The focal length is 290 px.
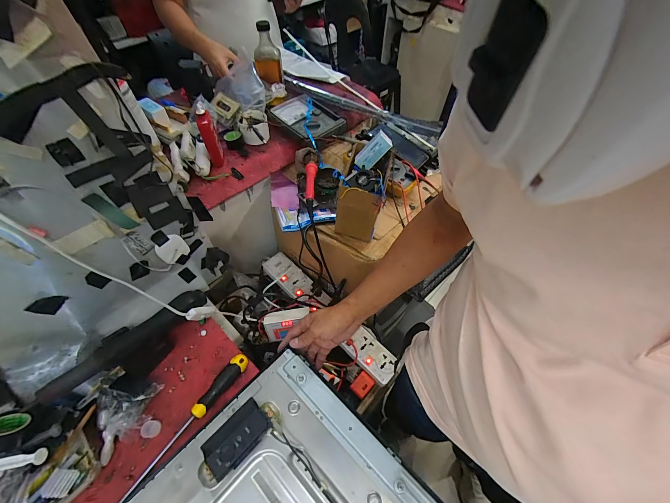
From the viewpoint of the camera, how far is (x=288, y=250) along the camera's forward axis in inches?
29.37

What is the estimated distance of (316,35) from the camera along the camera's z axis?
80.82 inches

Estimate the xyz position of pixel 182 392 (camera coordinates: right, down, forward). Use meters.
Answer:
(-0.248, 0.230, 0.463)

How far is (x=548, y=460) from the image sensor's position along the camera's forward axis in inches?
8.80

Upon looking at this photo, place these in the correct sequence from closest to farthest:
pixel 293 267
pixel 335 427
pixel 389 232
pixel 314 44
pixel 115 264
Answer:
1. pixel 115 264
2. pixel 335 427
3. pixel 389 232
4. pixel 293 267
5. pixel 314 44

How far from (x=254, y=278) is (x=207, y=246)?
9.02 inches

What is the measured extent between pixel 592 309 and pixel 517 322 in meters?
0.060

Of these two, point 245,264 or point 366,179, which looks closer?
point 366,179

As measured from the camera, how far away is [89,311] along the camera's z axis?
0.389 metres

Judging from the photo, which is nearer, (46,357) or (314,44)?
(46,357)

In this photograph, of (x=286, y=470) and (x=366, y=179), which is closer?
(x=286, y=470)

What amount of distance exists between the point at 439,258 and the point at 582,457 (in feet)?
0.881

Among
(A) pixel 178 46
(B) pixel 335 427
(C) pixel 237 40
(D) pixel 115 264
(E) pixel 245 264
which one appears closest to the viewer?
(D) pixel 115 264

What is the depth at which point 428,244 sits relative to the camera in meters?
0.432

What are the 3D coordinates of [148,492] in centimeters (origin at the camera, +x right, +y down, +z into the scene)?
(-25.0, 32.3, 38.2)

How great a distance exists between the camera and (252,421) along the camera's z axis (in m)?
0.410

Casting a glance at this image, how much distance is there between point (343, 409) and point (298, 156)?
51.2 centimetres

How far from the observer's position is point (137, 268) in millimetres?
405

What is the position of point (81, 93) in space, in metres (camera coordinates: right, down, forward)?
(-0.248, -0.155, 0.279)

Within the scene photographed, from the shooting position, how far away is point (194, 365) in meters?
0.491

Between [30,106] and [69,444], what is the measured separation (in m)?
0.421

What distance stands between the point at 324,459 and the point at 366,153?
0.497 meters

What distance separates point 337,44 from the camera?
2.134 metres
